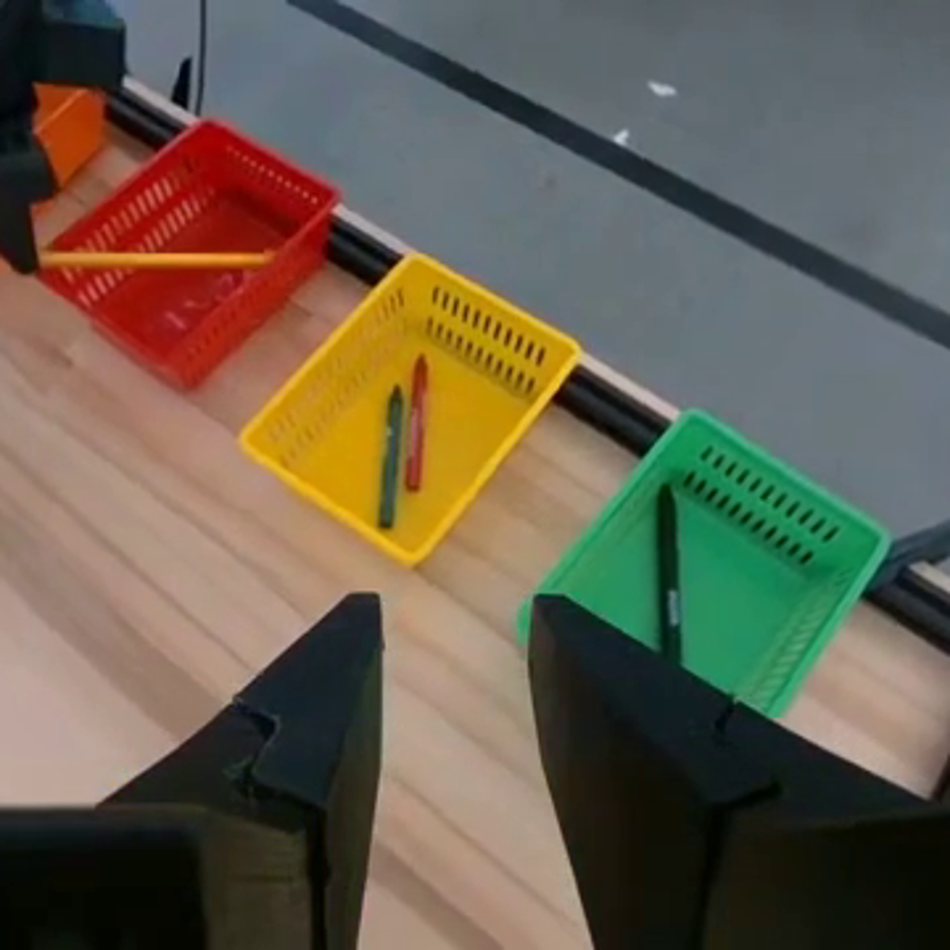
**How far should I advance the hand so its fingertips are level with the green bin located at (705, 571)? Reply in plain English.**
Ignoring sideways offset, the green bin located at (705, 571) is ahead of the fingertips along the gripper's pointing direction by 31 centimetres.

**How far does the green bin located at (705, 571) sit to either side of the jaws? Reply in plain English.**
The arm's lateral step to align the jaws with the green bin located at (705, 571) is 16 centimetres right.

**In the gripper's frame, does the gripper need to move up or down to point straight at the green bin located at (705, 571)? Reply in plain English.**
For pointing at the green bin located at (705, 571), the required vertical shift in gripper coordinates is down.

